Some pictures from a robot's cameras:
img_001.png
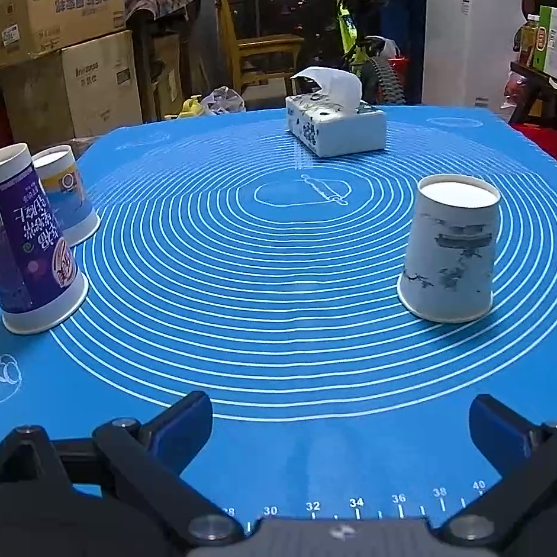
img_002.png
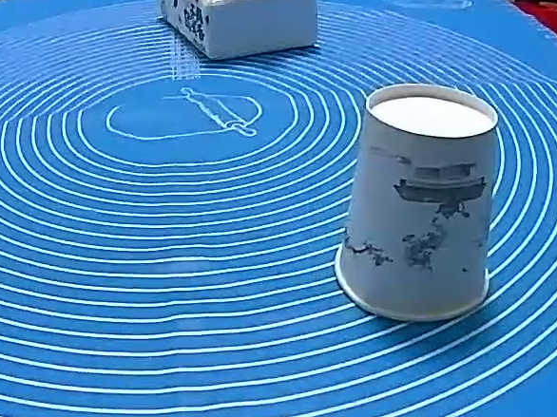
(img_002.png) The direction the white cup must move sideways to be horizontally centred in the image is left.
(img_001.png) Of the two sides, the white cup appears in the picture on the right.
